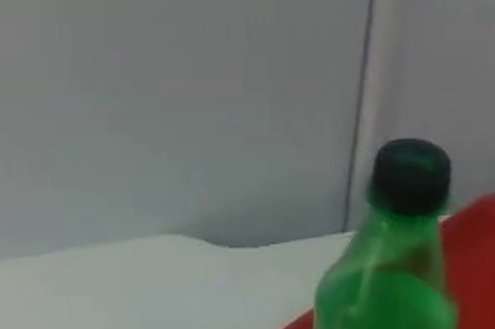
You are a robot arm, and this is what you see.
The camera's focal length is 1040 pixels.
<question>Which is smaller in real life, the bottle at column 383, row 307 or the black cap at column 411, row 177?</question>
<answer>black cap</answer>
<question>Is the bottle down or up from the black cap at column 411, row 177, going by the image?</question>
<answer>down</answer>
<question>If we moved the black cap at column 411, row 177 instead of the camera, which way sideways would it need to go to be horizontally centred in the photo?</question>
<answer>left</answer>
